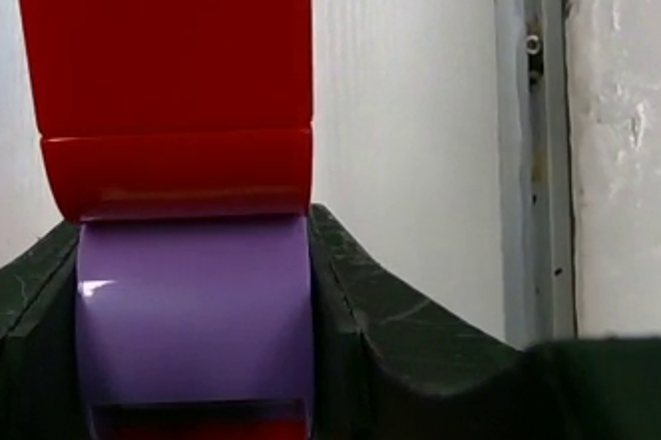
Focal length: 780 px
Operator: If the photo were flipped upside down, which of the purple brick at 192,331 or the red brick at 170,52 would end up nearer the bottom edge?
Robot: The red brick.
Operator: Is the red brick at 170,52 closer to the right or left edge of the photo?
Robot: Left.
